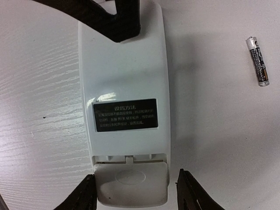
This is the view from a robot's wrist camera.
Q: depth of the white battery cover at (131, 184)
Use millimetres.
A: About 90 millimetres
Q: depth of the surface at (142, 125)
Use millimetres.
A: About 87 millimetres
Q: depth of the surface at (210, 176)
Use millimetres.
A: About 109 millimetres
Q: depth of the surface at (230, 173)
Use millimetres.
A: About 109 millimetres
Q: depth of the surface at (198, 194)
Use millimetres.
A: About 64 millimetres
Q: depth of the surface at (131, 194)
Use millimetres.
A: About 90 millimetres
